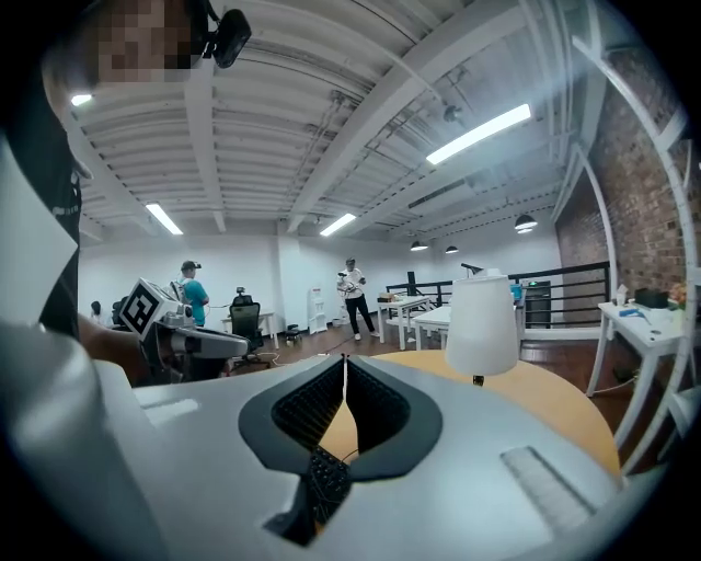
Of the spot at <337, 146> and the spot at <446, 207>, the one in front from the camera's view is the spot at <337, 146>.
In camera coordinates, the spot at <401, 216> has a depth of 4.5 meters.
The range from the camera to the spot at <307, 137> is 1.7 meters.
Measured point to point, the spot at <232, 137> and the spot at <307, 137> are 0.9 meters apart.
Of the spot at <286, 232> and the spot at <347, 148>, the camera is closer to the spot at <347, 148>.
